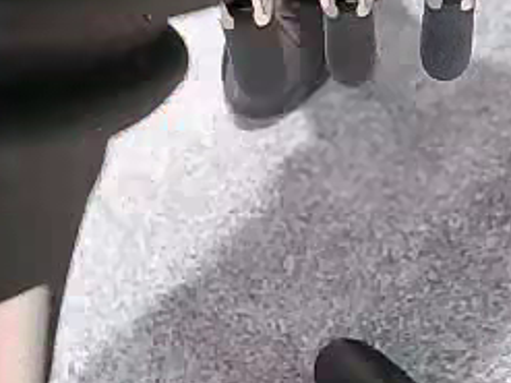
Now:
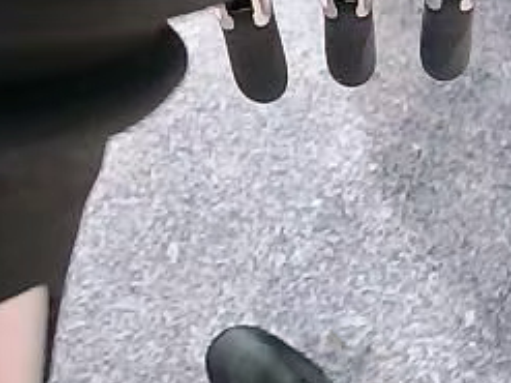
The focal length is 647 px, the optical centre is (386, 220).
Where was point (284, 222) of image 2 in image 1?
[392, 244]
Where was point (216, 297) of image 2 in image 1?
[326, 310]
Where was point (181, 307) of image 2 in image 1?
[294, 317]
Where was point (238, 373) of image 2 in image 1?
out of view
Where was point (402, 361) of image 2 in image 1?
out of view
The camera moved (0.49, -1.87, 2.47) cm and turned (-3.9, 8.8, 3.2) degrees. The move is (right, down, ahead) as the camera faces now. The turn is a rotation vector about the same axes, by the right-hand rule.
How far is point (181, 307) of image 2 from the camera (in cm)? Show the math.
In image 1: (294, 317)
Lens distortion: small
Without the rotation = (294, 317) rotated by (3.9, -8.8, -3.2) degrees = (195, 283)
Shift in y = 283 − 307 = -24 px
Pixels from centre = 283 − 220 = 63 px
Depth = (focal length × move down − pixels from centre × move ahead) / shift = (647 × (-1.87) − 63 × 2.47) / (-24) = (-1209.89 − 155.61) / (-24) = -1365.5 / (-24) = 56.9 cm
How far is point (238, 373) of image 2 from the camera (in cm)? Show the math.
In image 1: out of view, so can't triangulate
Depth ≈ 54.4 cm
